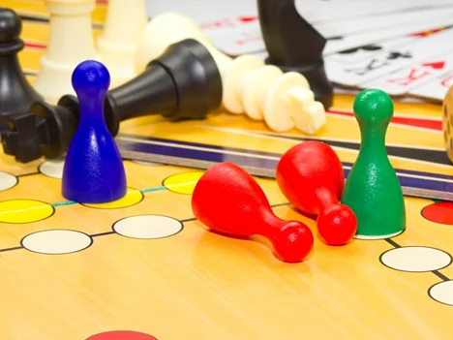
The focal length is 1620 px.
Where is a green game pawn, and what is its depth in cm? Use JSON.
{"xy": [375, 172], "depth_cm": 26.4}
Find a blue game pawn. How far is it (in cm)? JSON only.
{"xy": [93, 143], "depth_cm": 27.6}
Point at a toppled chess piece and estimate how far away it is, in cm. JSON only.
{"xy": [242, 78], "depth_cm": 31.5}
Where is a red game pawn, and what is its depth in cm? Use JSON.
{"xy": [247, 211], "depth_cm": 26.0}
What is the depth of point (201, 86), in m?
0.311
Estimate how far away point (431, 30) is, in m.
0.379
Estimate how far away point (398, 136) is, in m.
0.312
